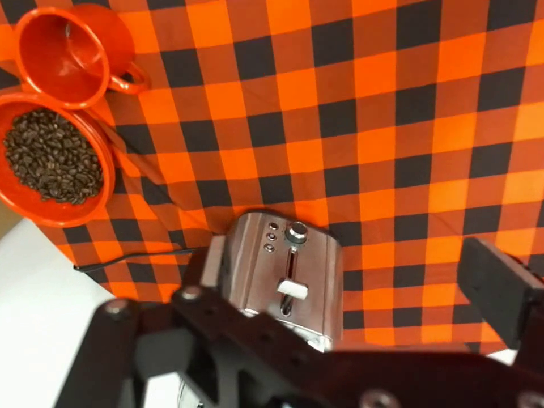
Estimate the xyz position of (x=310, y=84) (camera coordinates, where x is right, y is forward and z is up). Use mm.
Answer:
(40, 437, 125)

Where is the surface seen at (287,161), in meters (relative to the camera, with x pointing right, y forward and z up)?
(0.018, 0.490, 0.050)

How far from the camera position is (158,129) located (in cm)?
49.0

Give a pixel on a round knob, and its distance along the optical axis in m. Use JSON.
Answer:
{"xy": [297, 232], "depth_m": 0.486}

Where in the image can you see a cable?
[140,255]

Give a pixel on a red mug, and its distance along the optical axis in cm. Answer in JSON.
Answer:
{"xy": [72, 57], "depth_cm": 44.0}

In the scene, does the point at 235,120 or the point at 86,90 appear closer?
the point at 86,90

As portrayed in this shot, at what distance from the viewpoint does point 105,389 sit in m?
0.080

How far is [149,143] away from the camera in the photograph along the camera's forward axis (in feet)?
1.650

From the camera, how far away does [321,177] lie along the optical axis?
0.494 metres

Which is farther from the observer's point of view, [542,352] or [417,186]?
[417,186]

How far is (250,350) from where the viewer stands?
0.087 meters

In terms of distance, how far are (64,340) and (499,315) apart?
2.979 ft

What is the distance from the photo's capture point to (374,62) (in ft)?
1.368

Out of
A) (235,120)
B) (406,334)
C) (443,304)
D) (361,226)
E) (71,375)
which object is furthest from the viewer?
(406,334)

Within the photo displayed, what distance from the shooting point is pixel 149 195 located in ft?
1.740

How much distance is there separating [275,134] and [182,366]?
38.1 centimetres

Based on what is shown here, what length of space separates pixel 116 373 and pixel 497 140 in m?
0.460

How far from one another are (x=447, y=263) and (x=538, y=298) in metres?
0.444

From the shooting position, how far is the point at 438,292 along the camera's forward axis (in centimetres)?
56.6
